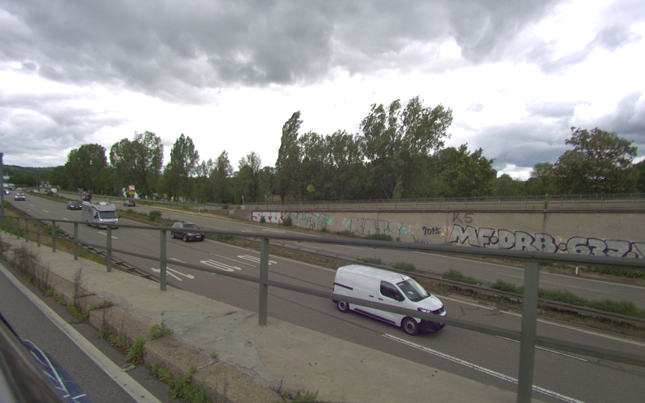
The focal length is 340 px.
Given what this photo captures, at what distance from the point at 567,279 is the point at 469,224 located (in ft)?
31.8

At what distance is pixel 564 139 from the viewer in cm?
3586

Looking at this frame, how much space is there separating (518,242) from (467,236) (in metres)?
4.34

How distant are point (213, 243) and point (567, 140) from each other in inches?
1495

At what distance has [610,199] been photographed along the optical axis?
99.0ft

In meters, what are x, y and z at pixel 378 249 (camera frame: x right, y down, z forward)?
(6.08, 4.72, 33.45)

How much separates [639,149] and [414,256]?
2341 cm

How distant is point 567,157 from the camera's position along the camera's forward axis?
34.5 metres

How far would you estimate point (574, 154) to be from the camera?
34206 millimetres

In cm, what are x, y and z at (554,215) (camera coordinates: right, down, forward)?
(1951, 123, 2763)

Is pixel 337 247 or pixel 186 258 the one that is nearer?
pixel 186 258

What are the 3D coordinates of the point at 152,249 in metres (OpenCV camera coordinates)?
(-13.88, 3.99, 28.24)

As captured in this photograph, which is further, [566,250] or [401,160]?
[401,160]

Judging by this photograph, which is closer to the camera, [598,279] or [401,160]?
[598,279]

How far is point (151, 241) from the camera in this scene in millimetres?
31644

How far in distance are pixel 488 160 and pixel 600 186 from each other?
1149cm

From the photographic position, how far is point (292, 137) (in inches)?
2329

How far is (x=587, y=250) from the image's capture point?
26280 mm

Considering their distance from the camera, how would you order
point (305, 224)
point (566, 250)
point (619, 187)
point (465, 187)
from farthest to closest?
point (305, 224) → point (465, 187) → point (619, 187) → point (566, 250)

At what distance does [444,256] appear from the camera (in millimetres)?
30780

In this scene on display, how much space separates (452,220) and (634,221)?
13.1m

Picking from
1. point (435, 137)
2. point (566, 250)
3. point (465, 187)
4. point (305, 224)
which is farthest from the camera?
point (435, 137)

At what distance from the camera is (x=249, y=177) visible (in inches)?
3096
